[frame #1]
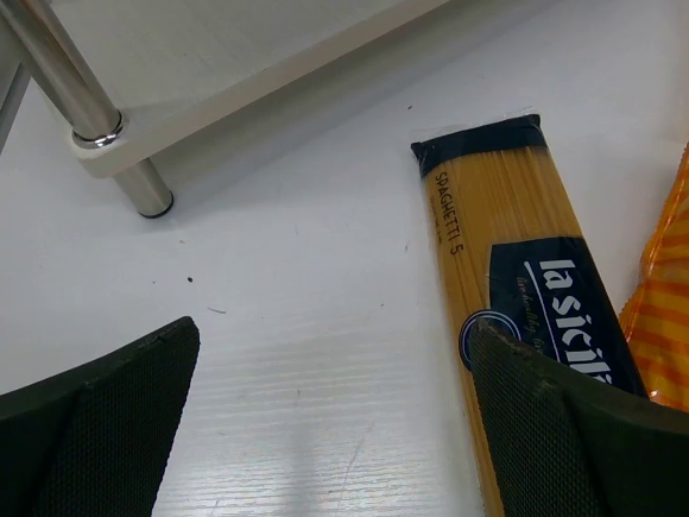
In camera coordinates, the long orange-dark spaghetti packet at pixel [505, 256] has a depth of 0.237 meters.
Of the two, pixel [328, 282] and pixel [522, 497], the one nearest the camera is pixel [522, 497].
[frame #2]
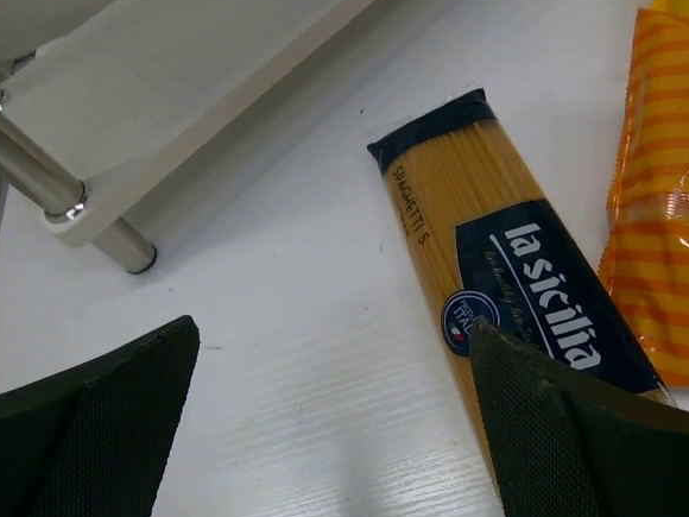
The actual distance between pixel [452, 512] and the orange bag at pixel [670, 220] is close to 0.158 meters.
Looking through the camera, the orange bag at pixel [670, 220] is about 0.196 meters away.
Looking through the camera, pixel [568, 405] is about 0.079 meters away.
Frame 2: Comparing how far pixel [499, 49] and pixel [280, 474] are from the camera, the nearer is pixel [280, 474].
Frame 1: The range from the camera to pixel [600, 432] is 0.068 meters.
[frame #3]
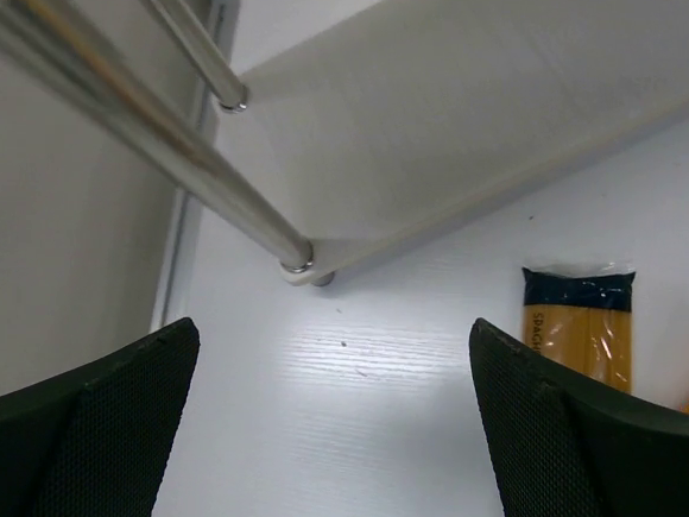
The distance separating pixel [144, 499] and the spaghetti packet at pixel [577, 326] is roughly 0.327 meters.
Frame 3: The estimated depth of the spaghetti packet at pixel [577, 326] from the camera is 0.347 meters.
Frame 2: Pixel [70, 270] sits 0.342 meters from the camera.
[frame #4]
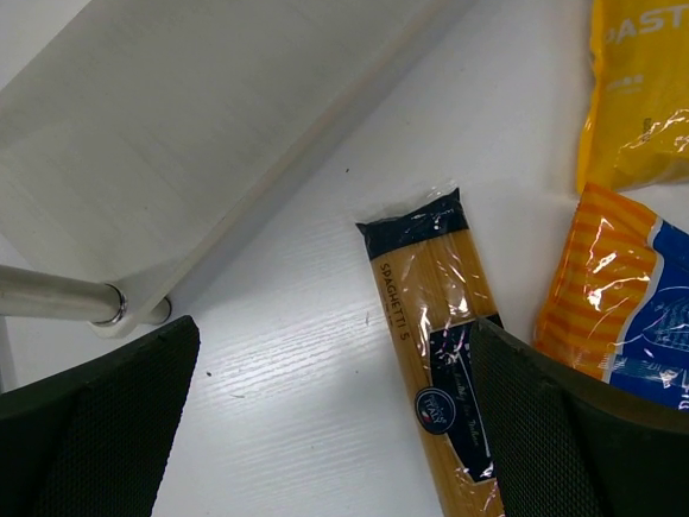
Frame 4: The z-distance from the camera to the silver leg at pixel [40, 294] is 0.242 meters.
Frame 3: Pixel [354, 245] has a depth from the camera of 0.358 meters.
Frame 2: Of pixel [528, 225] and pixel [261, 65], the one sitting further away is pixel [261, 65].
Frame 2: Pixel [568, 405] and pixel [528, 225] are 0.166 meters apart.
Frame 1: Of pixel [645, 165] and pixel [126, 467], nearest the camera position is pixel [126, 467].
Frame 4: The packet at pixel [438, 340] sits 0.325 meters from the camera.
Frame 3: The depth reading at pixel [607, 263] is 0.380 meters.
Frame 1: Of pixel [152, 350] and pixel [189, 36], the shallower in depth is pixel [152, 350].
